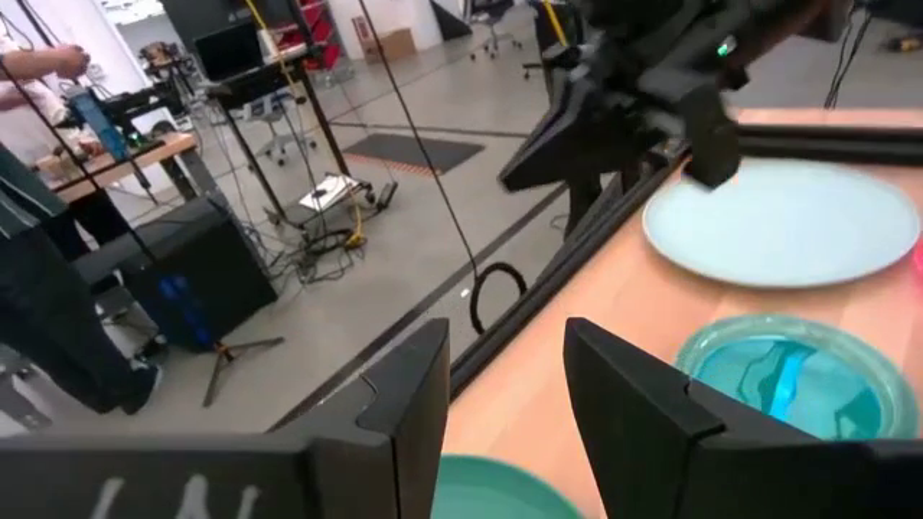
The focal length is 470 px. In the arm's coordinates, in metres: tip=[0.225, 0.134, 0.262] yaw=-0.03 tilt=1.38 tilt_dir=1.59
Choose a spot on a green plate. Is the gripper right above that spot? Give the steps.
Green plate: at (485, 489)
Going straight down, the gripper lands: below the picture
Error right in the picture ~ -0.060 m
Error up in the picture ~ 0.130 m
Picture right, in the arm's axes = (cos(yaw), sin(yaw)) = (cos(-0.03), sin(-0.03)) = (1.000, -0.030)
Picture up, in the arm's axes = (-sin(yaw), cos(yaw)) = (0.030, 1.000)
Move = error right * picture right + error up * picture up = -0.060 * (1.000, -0.030) + 0.130 * (0.030, 1.000) = (-0.056, 0.132) m
Goal = tip + move = (0.225, 0.134) + (-0.056, 0.132) = (0.169, 0.266) m
Distance to move = sqrt((-0.056)**2 + 0.132**2) = 0.143 m
Lined up (within 0.02 m)? 0.143 >= 0.02, so no
